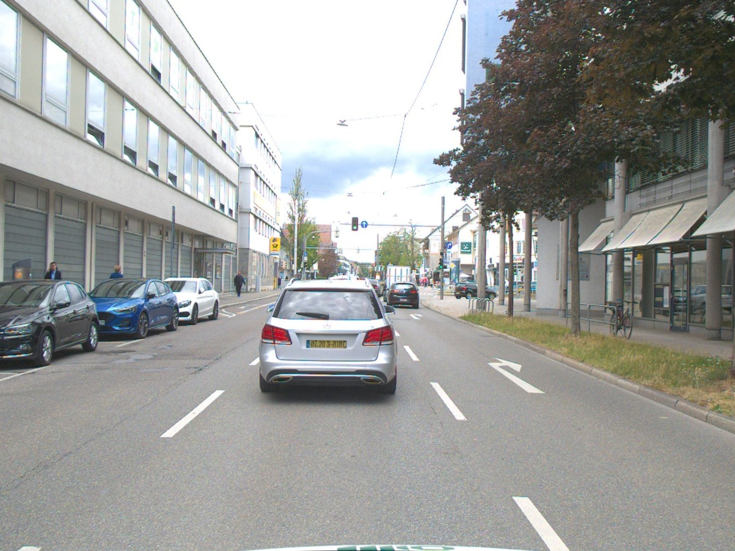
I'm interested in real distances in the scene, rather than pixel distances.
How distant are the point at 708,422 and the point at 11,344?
10.4 metres

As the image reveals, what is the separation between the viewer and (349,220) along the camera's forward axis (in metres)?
58.1

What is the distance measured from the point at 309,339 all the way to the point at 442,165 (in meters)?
21.8

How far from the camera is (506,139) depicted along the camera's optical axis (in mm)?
19941

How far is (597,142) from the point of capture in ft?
55.5

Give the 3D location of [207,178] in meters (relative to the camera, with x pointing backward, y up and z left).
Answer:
(-43.83, 5.46, 9.50)

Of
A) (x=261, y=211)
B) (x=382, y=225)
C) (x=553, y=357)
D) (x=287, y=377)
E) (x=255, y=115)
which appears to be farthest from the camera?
(x=261, y=211)

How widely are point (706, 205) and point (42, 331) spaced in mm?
18041

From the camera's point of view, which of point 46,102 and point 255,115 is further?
point 255,115

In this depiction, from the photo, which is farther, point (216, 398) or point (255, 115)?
point (255, 115)

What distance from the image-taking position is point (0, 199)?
1996cm

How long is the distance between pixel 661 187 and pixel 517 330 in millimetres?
8532

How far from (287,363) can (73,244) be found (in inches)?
738

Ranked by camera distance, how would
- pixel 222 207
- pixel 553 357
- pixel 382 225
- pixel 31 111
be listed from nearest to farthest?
1. pixel 553 357
2. pixel 31 111
3. pixel 222 207
4. pixel 382 225

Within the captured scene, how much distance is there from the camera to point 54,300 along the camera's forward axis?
13513 mm

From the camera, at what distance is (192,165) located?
3981 centimetres

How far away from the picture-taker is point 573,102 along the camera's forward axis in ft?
61.0

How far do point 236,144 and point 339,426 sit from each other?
182 ft

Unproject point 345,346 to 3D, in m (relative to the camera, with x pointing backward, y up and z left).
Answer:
(-8.89, -0.82, 0.27)

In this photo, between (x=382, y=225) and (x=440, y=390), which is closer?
(x=440, y=390)

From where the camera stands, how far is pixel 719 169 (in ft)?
67.7

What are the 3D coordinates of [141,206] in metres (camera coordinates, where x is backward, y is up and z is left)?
(-29.94, 2.65, 9.17)

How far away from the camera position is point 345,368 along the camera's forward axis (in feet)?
29.1
